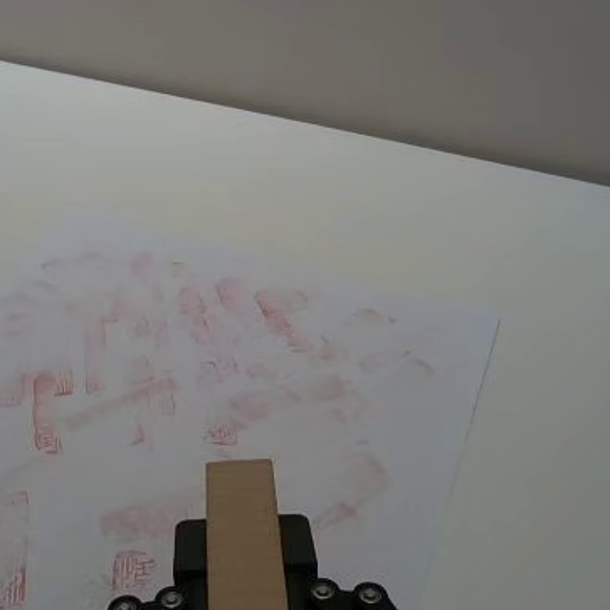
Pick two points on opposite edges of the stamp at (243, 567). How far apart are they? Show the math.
True size ≈ 1.8 cm
Endpoints: (205, 569), (282, 565)
Size in the image = √((282 − 205)² + (569 − 565)²) = 77 px
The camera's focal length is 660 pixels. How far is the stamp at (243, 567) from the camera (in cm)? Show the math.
Distance = focal length × true size / size in the image = 660 × 1.8 / 77 = 15.4 cm
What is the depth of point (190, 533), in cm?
16.7
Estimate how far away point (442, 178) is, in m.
0.362
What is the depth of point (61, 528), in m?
0.204
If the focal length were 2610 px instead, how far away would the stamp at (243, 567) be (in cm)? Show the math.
Distance = focal length × true size / size in the image = 2610 × 1.8 / 77 = 61.0 cm
